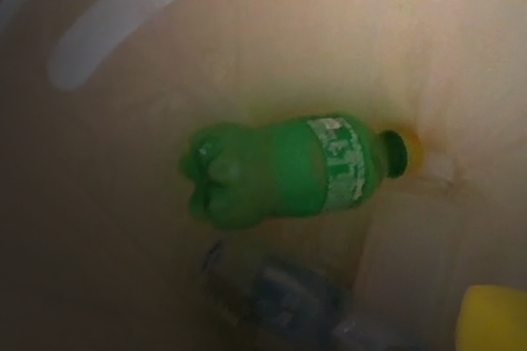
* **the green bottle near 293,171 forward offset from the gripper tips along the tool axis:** 0.209 metres
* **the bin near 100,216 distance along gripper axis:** 0.169 metres
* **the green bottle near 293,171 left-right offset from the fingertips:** 0.048 metres to the right
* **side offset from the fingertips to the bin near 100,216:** 0.055 metres to the left
